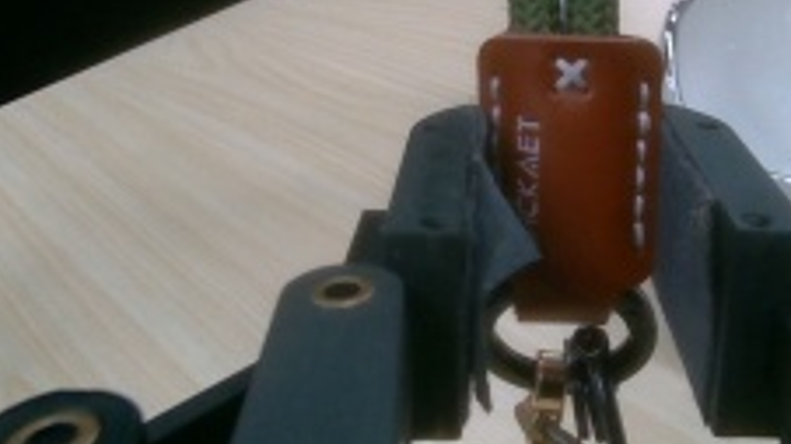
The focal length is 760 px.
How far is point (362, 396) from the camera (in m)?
0.055
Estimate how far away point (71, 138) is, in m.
0.411
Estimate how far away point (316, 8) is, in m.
0.527
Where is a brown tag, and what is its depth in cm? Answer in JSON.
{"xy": [572, 85], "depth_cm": 7.8}
